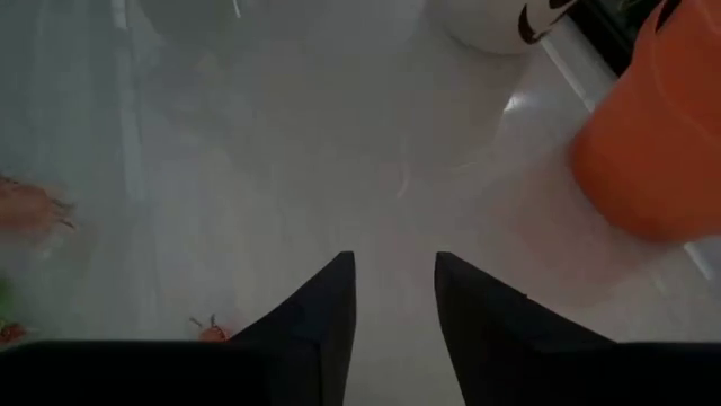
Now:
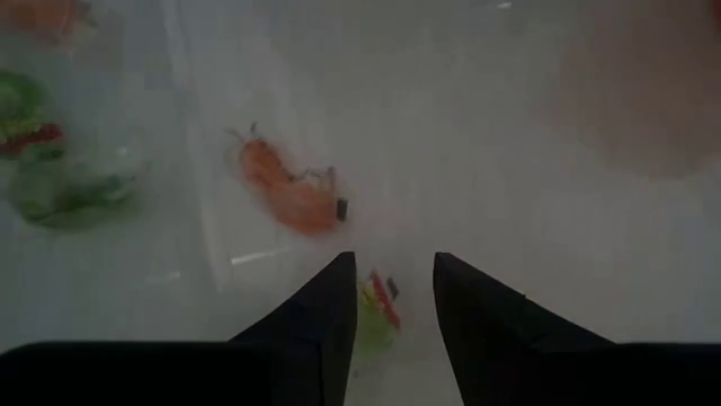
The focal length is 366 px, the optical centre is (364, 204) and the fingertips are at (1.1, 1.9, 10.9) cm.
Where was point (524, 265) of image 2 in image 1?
out of view
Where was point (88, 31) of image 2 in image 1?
[67, 231]
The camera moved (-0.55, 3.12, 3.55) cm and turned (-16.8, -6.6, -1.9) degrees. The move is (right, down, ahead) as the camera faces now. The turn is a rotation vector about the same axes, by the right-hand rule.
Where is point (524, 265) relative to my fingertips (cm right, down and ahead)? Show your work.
In image 1: out of view, so can't triangulate
Depth by eye: about 16.3 cm
Right of the camera = (x - centre x) * depth / focal length = (524 - 364) * 16.3 / 366 = 7.1 cm
Down from the camera = (y - centre y) * depth / focal length = (265 - 204) * 16.3 / 366 = 2.7 cm
Offset = (right, down, depth) - fingertips = (7.1, 2.7, 16.3) - (1.1, 1.9, 10.9) = (6.0, 0.8, 5.4) cm
Would closing now pinch that exact spot? no
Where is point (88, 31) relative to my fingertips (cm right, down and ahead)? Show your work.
In image 1: (67, 231)
Lens distortion: small
With the camera's turn undone = (67, 231) rotated by (16.8, 6.6, 1.9) degrees = (126, 116)
Disparity in y = 116 - 31 = 85 px
Pixels from centre = 116 - 204 = -88 px
Depth = (focal length * move down - pixels from centre * move ahead) / disparity = (366 * 3.12 - (-88) * 3.55) / 85 = (1141.92 - (-312.4)) / 85 = 1454.32 / 85 = 17.1 cm
Right of the camera: about -13.1 cm
Down from the camera: about -8.2 cm
Offset = (right, down, depth) - fingertips = (-13.1, -8.2, 17.1) - (1.1, 1.9, 10.9) = (-14.2, -10.1, 6.2) cm
Would closing now pinch that exact spot? no
